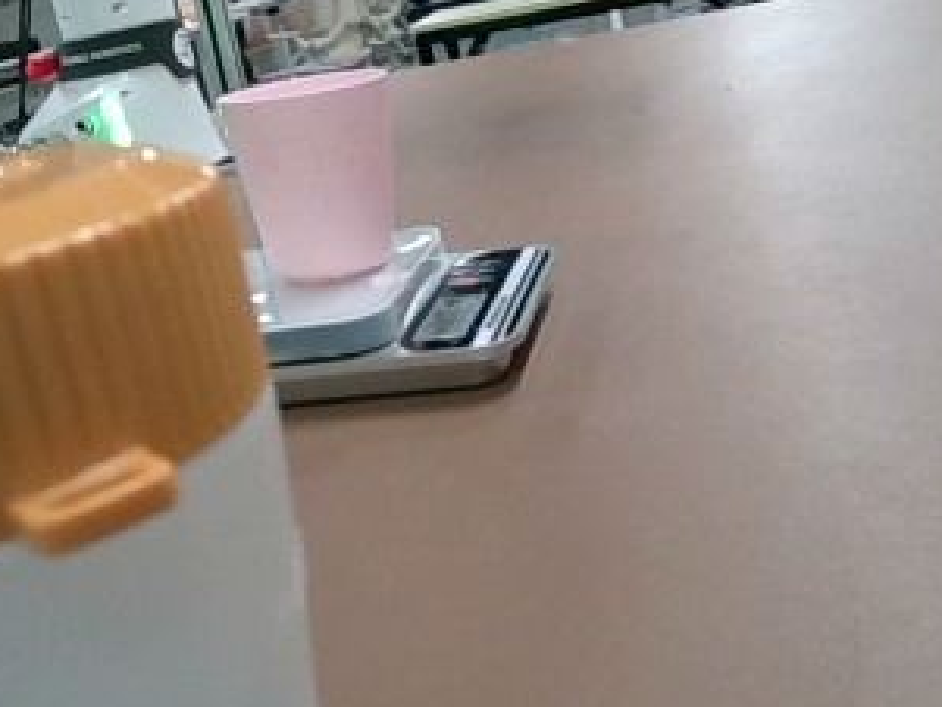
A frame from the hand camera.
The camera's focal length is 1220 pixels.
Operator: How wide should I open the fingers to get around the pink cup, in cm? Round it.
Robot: roughly 6 cm
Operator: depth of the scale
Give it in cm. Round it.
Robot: roughly 51 cm
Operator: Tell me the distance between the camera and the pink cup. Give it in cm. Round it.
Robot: roughly 51 cm
